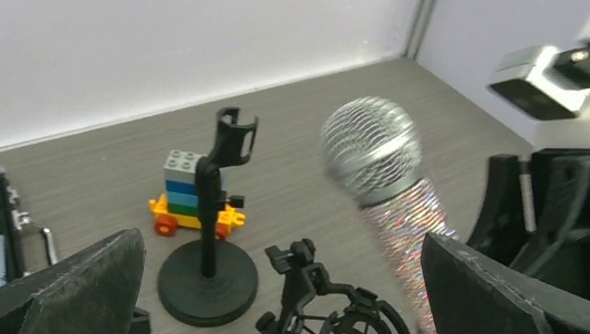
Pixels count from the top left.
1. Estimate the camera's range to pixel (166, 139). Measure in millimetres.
approximately 727 millimetres
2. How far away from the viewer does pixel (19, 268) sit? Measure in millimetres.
approximately 491 millimetres
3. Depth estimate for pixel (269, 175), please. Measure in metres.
approximately 0.699 metres
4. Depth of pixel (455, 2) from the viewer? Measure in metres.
approximately 0.943 metres
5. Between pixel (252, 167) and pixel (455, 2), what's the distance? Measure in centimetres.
approximately 54.8 centimetres
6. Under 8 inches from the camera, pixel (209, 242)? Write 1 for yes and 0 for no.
0
